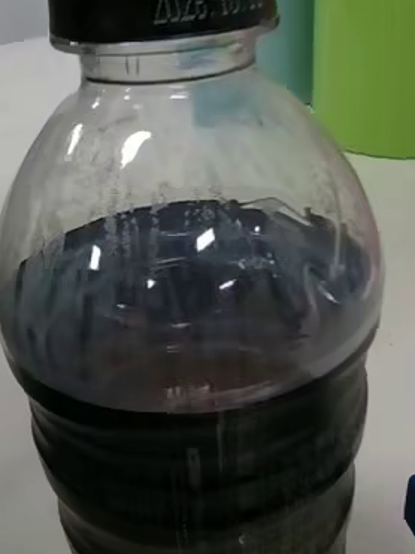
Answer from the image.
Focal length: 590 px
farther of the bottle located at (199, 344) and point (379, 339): point (379, 339)
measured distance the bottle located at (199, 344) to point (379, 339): 8.6 in
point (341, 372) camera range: 3.6 in
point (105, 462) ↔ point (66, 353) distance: 0.7 in
